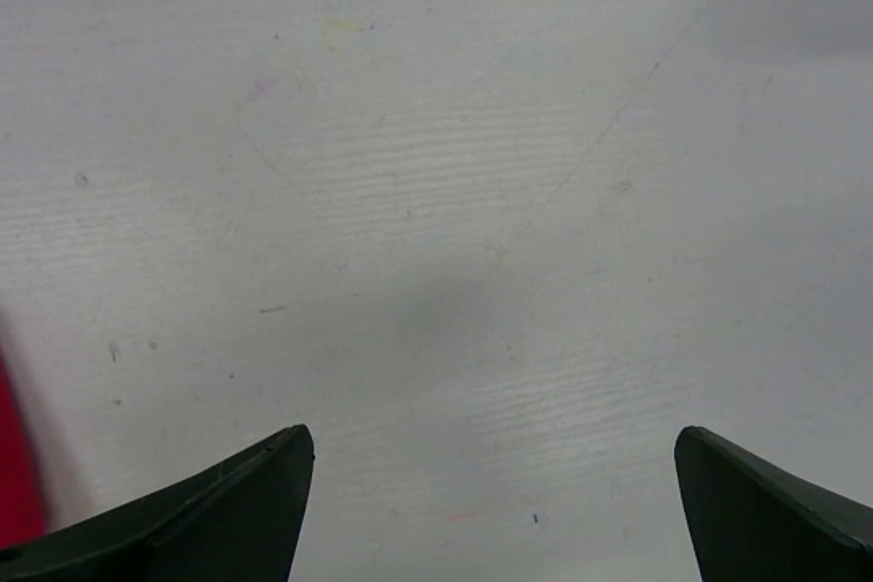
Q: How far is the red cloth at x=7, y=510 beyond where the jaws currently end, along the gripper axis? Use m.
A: 0.030m
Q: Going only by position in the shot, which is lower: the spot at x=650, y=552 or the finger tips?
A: the spot at x=650, y=552
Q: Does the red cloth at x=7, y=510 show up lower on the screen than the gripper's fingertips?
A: yes
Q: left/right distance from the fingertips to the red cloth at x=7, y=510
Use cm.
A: 18.8cm to the left
